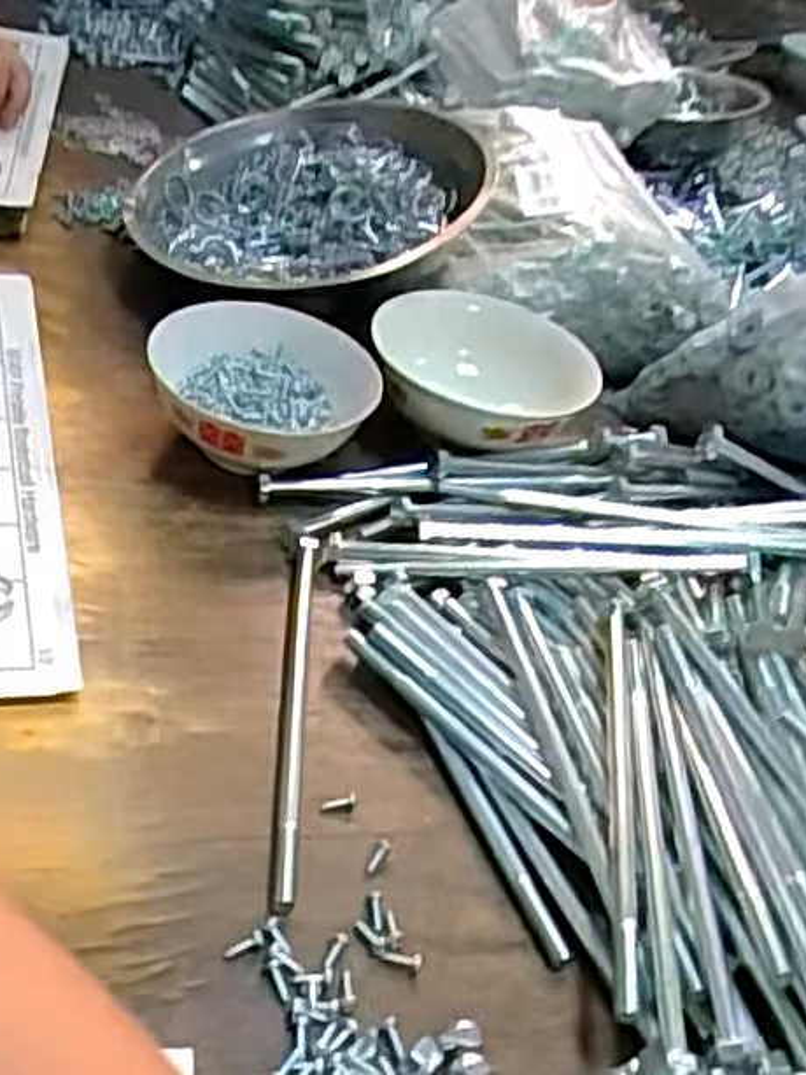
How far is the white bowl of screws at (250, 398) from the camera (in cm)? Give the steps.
Endpoints: (154, 384), (383, 384)
True span ≈ 13.4 cm
Span in pixels = 383 - 154 = 229 px
Focal length ≈ 1140 px
Distance from the camera = focal length * true span / span in pixels = 1140 * 13.4 / 229 = 66.7 cm
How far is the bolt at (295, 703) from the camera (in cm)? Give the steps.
Endpoints: (304, 537), (279, 915)
True span ≈ 17.6 cm
Span in pixels = sqrt((304 - 279)^2 + (915 - 537)^2) = 379 px
Distance from the camera = focal length * true span / span in pixels = 1140 * 17.6 / 379 = 52.9 cm
